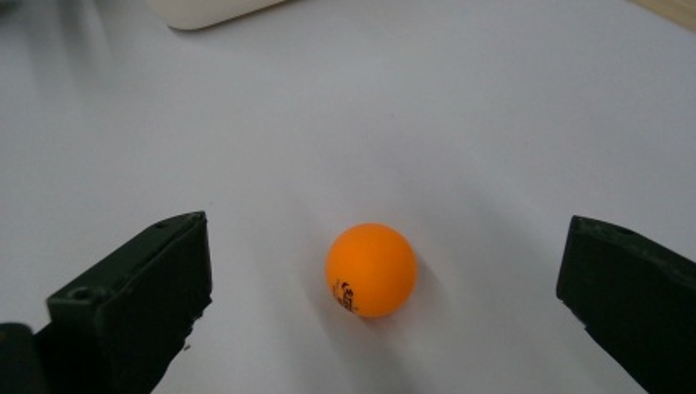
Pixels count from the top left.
breadth of the ball (mm): 39
the ball depth (mm): 143
